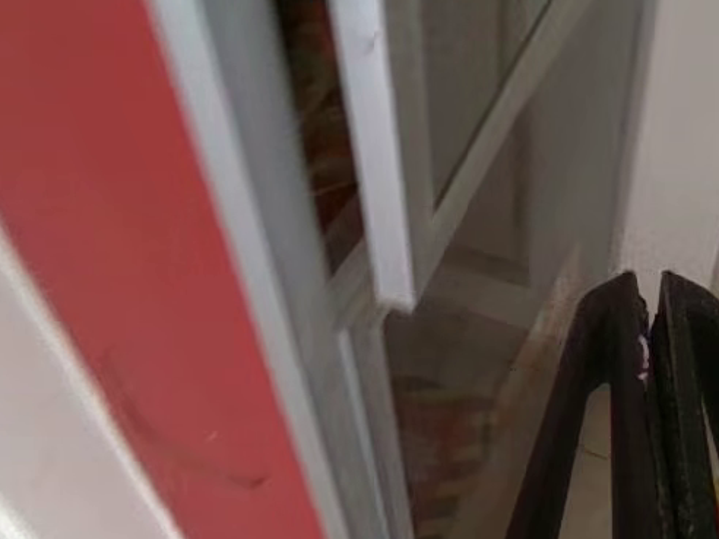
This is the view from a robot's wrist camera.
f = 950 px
From where the camera stands, is point (237, 51) or point (231, 507) closer? Answer in a sentence. Of point (231, 507) and point (237, 51), the one nearer the lens is point (237, 51).
Would you say point (177, 270) or point (648, 192) is farther from the camera? Answer in a sentence. Between point (177, 270) and point (648, 192), the one lying at greater depth is point (648, 192).
Compute the depth of point (545, 5) in camera coordinates. Answer in a sentence. The depth of point (545, 5) is 68.9 centimeters.
